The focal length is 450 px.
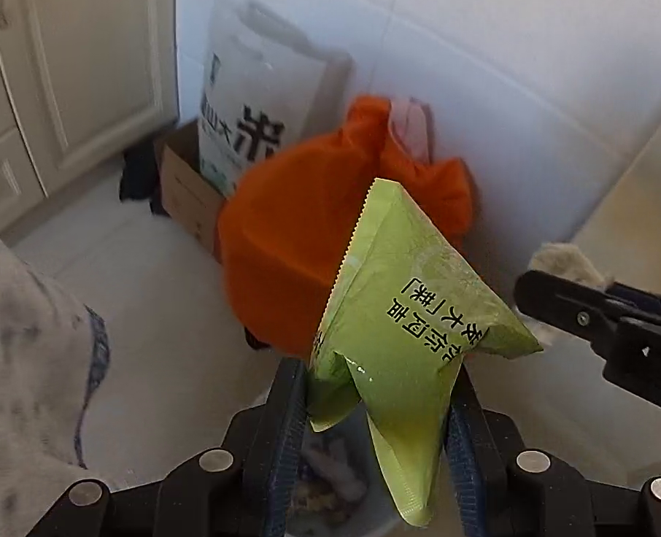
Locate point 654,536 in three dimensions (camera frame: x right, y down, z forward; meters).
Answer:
(0.050, 0.044, 0.049)

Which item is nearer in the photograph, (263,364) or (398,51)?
(398,51)

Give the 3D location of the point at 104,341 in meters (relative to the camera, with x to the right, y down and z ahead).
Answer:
(-0.203, 0.065, 0.369)

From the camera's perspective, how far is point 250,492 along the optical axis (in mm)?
73

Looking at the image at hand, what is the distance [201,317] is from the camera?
0.900 m

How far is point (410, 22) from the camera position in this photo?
534mm

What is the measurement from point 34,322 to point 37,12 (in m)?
0.691

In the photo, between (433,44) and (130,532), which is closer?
(130,532)

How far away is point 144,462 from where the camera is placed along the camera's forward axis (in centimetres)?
72.1

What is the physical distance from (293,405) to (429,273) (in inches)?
1.77

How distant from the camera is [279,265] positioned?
0.561 m

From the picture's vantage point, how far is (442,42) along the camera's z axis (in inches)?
20.61

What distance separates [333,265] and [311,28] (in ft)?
1.243

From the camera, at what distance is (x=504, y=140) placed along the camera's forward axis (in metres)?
0.552

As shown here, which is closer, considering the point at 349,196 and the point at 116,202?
the point at 349,196

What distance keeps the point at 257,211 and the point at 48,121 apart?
579 millimetres

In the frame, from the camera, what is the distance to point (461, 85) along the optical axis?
545mm

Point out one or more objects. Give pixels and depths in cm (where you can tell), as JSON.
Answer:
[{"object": "pale blue trash bin", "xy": [347, 535]}, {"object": "crumpled lime-green snack wrapper", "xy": [406, 326], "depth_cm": 10.6}, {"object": "white paper bag", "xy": [252, 101], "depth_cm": 66.4}, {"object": "cardboard box", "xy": [183, 187], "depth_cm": 88.2}]
